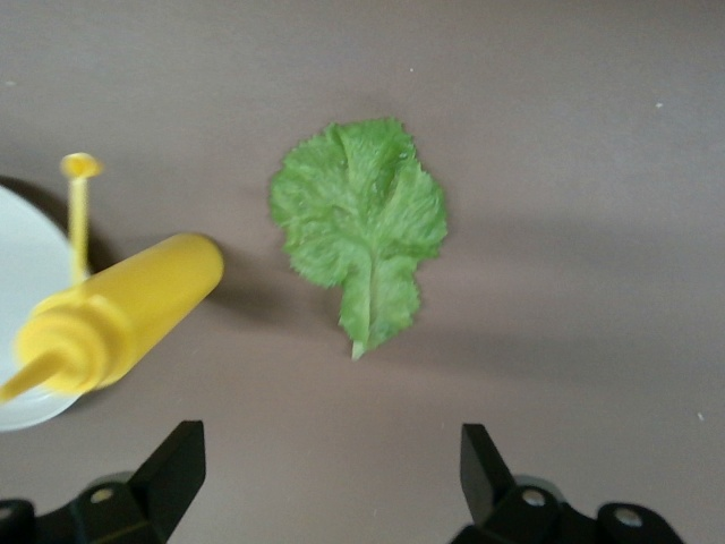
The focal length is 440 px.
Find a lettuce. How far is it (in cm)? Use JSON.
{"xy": [363, 227], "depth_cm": 30.0}
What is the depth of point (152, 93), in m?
0.293
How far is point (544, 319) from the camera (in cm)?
33.3
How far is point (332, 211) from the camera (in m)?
0.298
